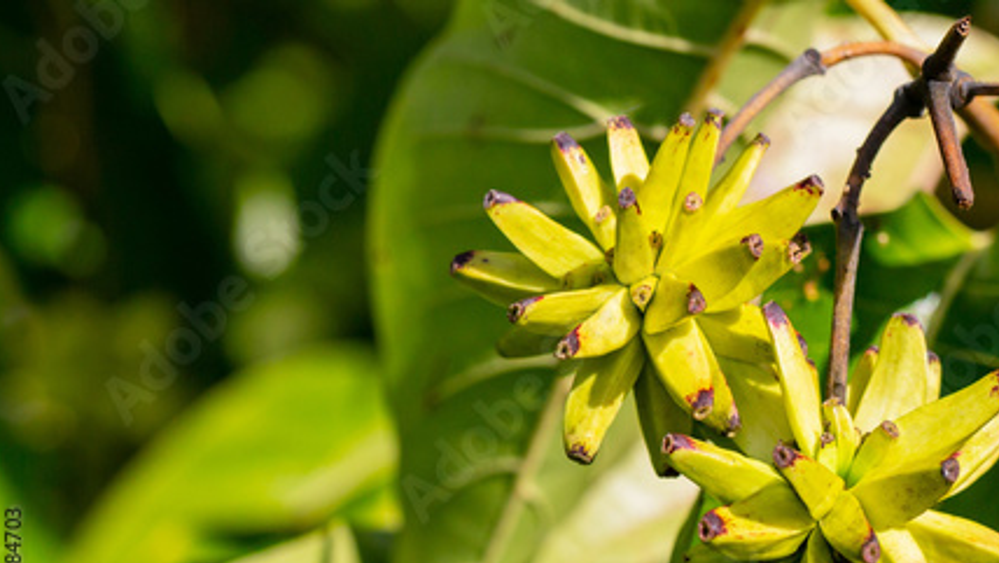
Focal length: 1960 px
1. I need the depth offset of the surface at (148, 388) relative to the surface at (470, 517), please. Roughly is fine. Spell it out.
two hundred thirty-one millimetres
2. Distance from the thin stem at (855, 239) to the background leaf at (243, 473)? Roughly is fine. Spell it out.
two hundred seventy-four millimetres
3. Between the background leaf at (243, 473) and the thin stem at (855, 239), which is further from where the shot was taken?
the background leaf
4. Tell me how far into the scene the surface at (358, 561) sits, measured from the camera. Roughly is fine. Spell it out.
four hundred twenty-six millimetres
